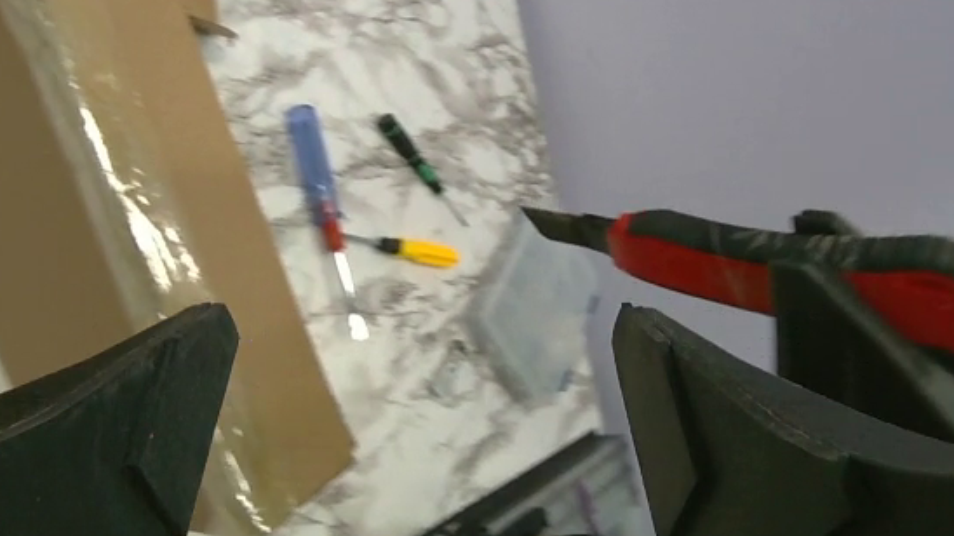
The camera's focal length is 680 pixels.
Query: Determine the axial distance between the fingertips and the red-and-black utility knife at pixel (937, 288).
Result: 0.041 m
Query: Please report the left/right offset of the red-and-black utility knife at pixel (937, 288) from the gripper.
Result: Right: 0.157 m
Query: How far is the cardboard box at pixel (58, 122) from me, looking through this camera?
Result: 0.249 m
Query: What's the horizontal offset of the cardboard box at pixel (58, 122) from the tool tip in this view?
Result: Left: 0.138 m
